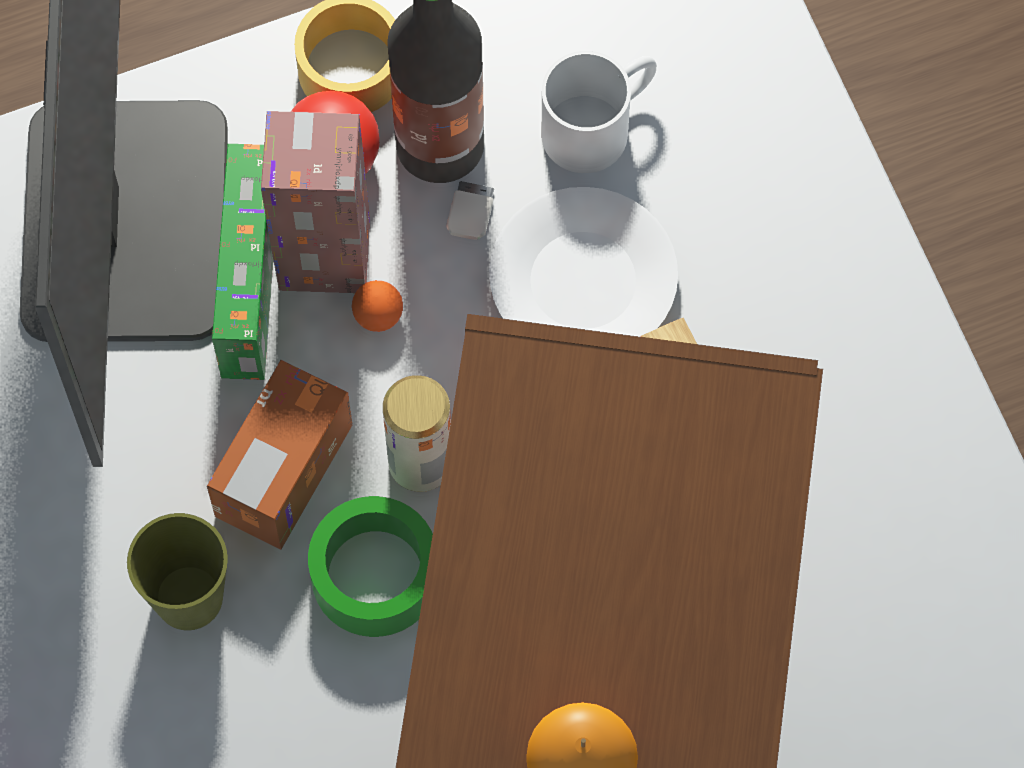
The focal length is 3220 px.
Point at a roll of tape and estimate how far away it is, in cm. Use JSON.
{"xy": [355, 524], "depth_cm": 260.1}
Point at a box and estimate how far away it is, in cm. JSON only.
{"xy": [243, 269], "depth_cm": 261.6}
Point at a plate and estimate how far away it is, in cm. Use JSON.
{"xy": [584, 263], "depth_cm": 270.9}
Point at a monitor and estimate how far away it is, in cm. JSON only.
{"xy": [117, 209], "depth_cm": 271.5}
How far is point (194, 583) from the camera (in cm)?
260.7
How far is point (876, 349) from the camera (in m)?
2.685
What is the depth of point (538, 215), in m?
2.713
